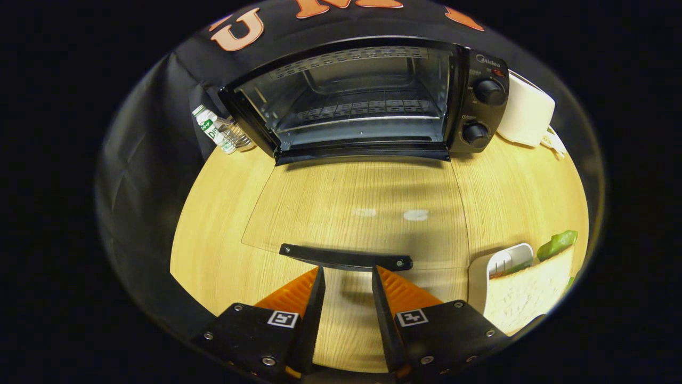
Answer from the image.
<question>please estimate depth for the spot at pixel (337, 259)
Use cm.</question>
<answer>The camera is 14.3 centimetres from the spot at pixel (337, 259).</answer>
<question>How far away from the viewer does the dark door handle at pixel (346, 257) sit? Use cm.</question>
<answer>Its depth is about 14.3 centimetres.</answer>
<question>Could you estimate how much farther the wooden table at pixel (213, 213) is from the camera than the spot at pixel (325, 148)? Use cm.</question>
<answer>5.2 centimetres farther.</answer>
<question>So how far is the wooden table at pixel (213, 213) from the spot at pixel (316, 283)? Use cm.</question>
<answer>Approximately 31.6 centimetres.</answer>
<question>The dark door handle at pixel (346, 257) from the spot at pixel (266, 108), distance? Use cm.</question>
<answer>Best guess: 25.1 centimetres.</answer>
<question>Which one is deeper in the image, the spot at pixel (395, 279) or the spot at pixel (266, 108)?</question>
<answer>That would be the spot at pixel (266, 108).</answer>
<question>Say how far the spot at pixel (395, 279) is from the spot at pixel (337, 259). Use cm.</question>
<answer>About 5.4 centimetres.</answer>
